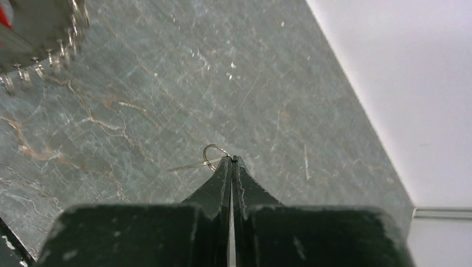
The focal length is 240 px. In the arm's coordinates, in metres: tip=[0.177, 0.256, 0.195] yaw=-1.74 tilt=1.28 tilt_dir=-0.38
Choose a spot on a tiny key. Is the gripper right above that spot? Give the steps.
Tiny key: at (192, 165)
Going straight down, the gripper lands at: (150, 187)
Offset right in the picture ≈ 0.053 m
Offset up in the picture ≈ 0.033 m
Picture right, in the arm's axes = (cos(yaw), sin(yaw)) = (cos(-1.74), sin(-1.74)) = (-0.168, -0.986)
Picture up, in the arm's axes = (-sin(yaw), cos(yaw)) = (0.986, -0.168)
Move = offset right · picture right + offset up · picture up = 0.053 · (-0.168, -0.986) + 0.033 · (0.986, -0.168) = (0.024, -0.058) m
New position = tip + move = (0.177, 0.256) + (0.024, -0.058) = (0.201, 0.198) m
Distance to move = √(0.024² + (-0.058)²) = 0.063 m
Lined up (within 0.02 m)? 0.063 ≥ 0.02, so no
